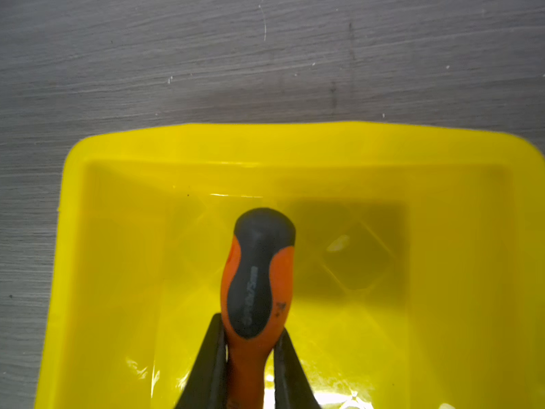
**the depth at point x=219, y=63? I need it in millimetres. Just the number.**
169

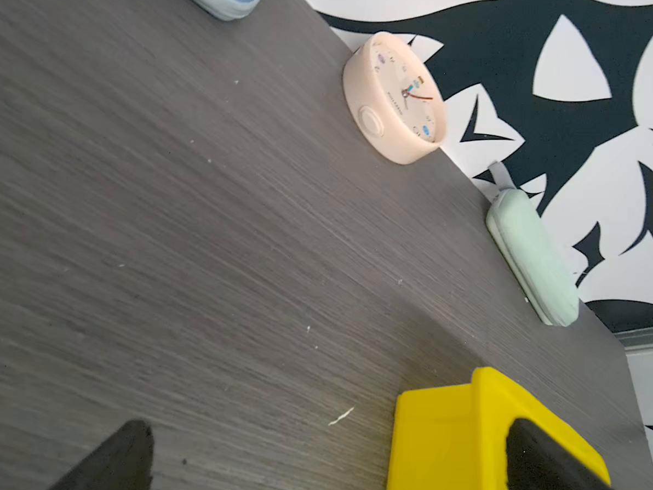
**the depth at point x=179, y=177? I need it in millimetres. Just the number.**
215

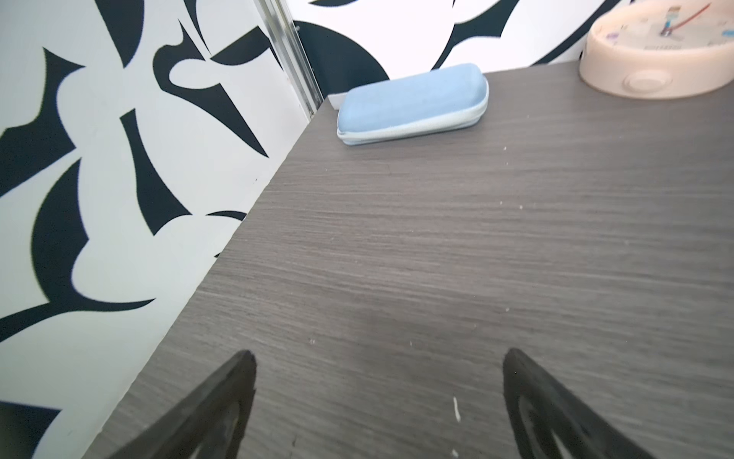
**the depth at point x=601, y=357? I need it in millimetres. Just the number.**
135

